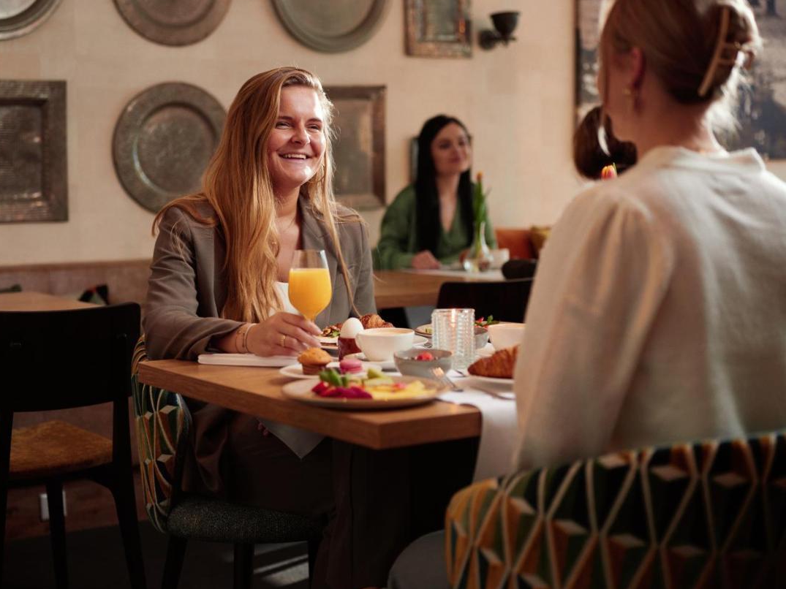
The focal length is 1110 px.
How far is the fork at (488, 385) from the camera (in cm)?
168.2
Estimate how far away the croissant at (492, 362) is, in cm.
176.8
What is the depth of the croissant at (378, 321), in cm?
226.8
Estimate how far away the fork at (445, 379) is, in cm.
181.8
